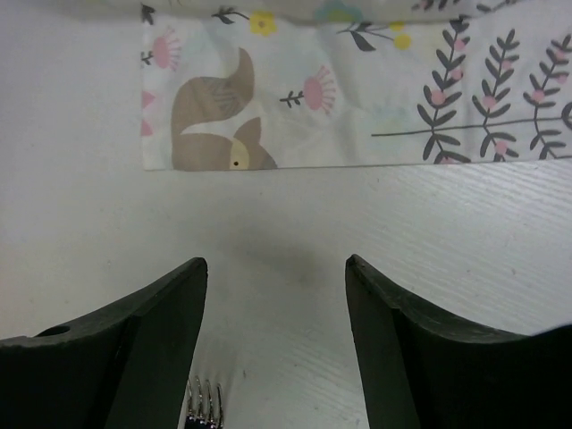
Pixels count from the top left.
<question>How distant is point [166, 37] from point [396, 198]? Answer in metres.</question>
<answer>0.157 m</answer>
<question>Give me the depth of point [396, 198]. Answer in metres.</question>
<answer>0.181 m</answer>
<question>How far away from the viewer does point [154, 109] sit? Answer in metres.</question>
<answer>0.204 m</answer>
